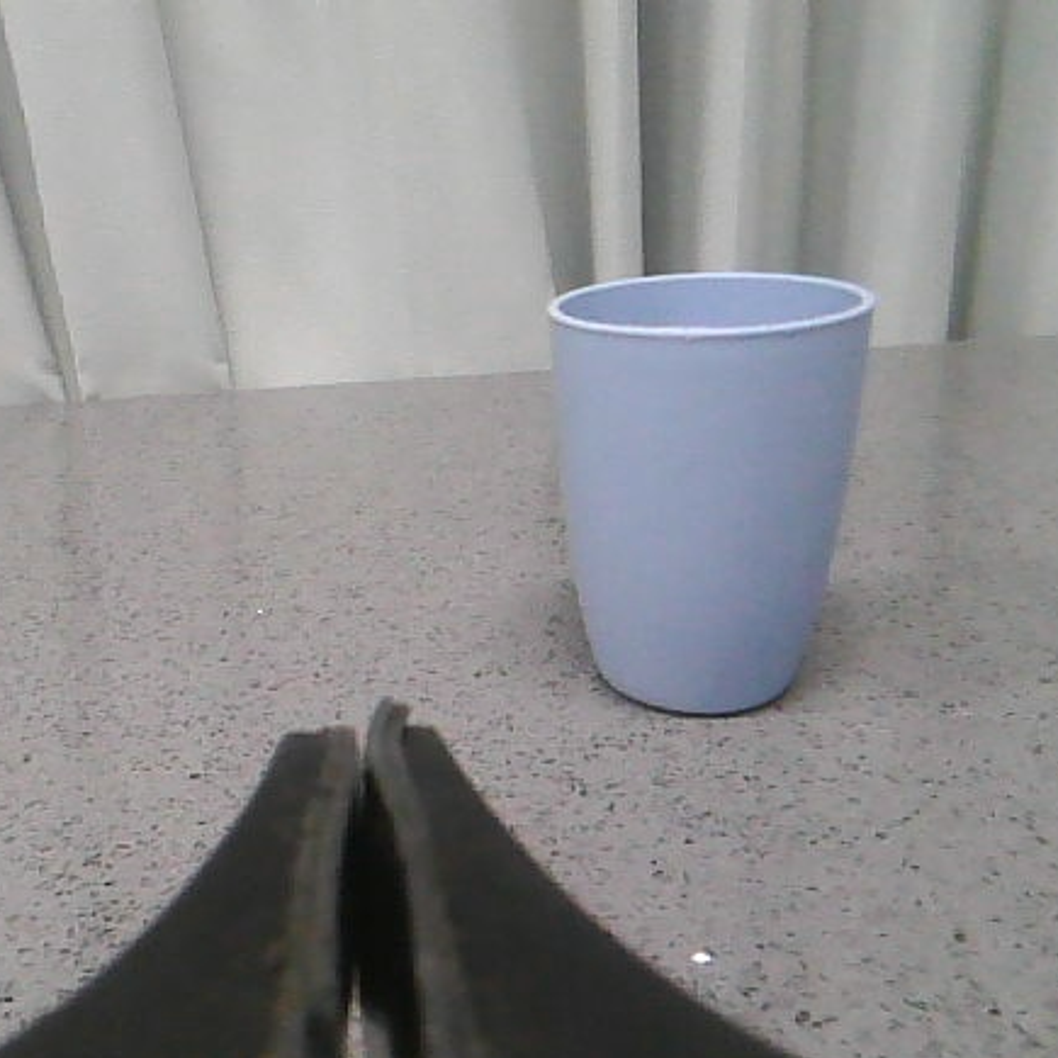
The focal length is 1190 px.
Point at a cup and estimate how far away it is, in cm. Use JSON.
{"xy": [708, 387], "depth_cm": 26.8}
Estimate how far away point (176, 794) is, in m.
0.30
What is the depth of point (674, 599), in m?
0.30
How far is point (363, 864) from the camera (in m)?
0.11
